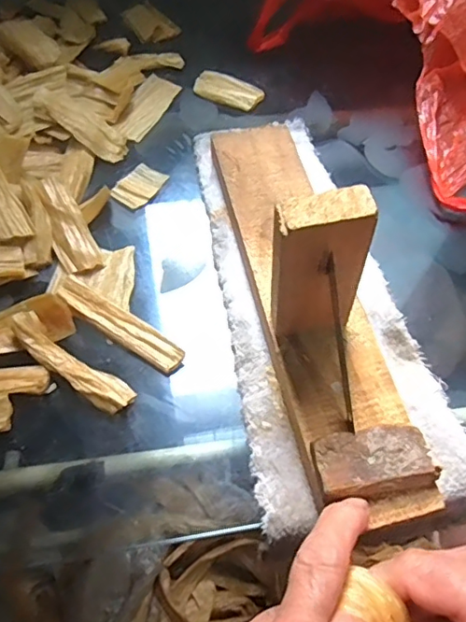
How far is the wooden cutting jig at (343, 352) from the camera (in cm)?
29.7
